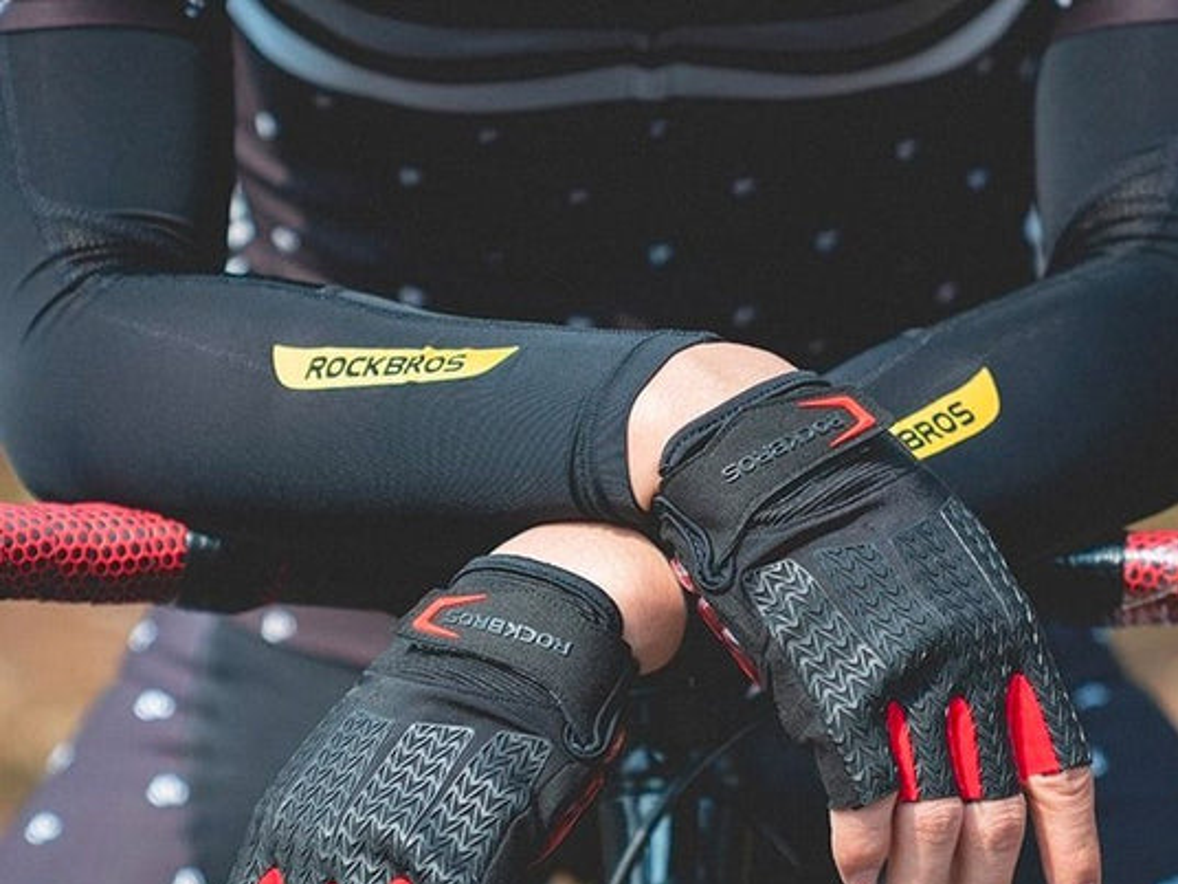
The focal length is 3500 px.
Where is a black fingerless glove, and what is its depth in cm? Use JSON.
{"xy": [862, 599], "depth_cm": 107.6}
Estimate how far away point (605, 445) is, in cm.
113.9
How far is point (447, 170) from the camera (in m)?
1.394
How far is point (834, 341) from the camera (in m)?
1.438
